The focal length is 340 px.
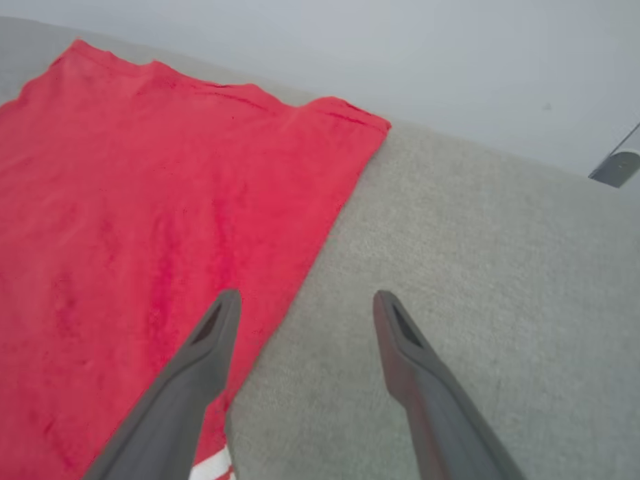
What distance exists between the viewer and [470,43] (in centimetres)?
41.4

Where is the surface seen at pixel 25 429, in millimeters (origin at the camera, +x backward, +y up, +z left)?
(-162, -102, 159)

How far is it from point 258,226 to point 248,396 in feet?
0.368

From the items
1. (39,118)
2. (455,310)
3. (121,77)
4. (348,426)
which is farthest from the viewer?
(121,77)

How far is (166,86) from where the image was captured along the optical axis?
13.21 inches

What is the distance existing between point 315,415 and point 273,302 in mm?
68

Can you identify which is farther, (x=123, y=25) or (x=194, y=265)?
(x=123, y=25)

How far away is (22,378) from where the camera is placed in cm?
17.5

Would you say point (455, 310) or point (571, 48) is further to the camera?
point (571, 48)

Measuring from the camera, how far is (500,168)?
0.974ft

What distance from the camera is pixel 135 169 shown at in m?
0.262

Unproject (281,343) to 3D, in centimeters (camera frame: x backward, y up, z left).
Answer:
(-19.0, -6.0, 2.2)

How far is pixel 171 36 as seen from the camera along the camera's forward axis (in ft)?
1.795

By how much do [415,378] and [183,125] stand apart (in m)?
0.294

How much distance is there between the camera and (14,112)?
0.990 feet

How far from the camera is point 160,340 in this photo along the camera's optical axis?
18.7cm

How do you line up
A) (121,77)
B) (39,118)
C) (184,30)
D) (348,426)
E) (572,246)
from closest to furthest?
(348,426) → (572,246) → (39,118) → (121,77) → (184,30)

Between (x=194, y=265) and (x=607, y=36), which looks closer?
(x=194, y=265)

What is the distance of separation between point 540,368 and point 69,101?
0.436 m

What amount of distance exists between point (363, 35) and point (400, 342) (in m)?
0.464

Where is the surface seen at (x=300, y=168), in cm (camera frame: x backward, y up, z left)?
(-27.2, 5.7, 1.6)

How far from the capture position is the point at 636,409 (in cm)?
18.5

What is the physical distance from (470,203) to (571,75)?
26.6 centimetres
